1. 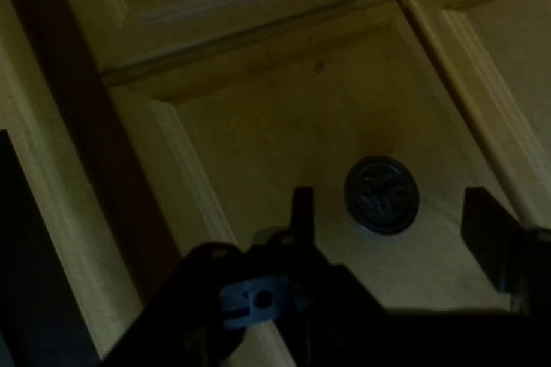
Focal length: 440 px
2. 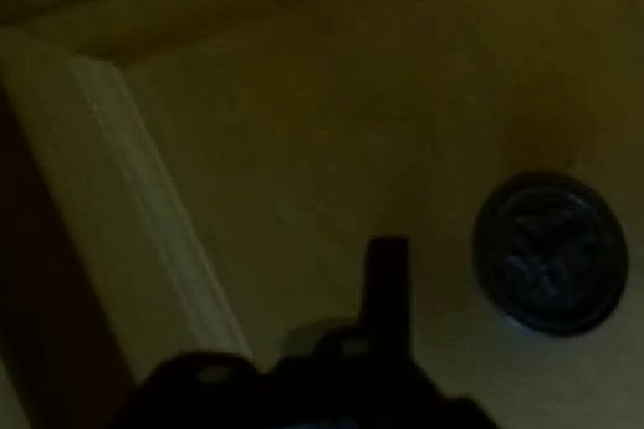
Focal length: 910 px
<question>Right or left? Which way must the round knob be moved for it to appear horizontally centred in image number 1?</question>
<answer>Left</answer>
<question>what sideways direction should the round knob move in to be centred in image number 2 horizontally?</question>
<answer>Left</answer>
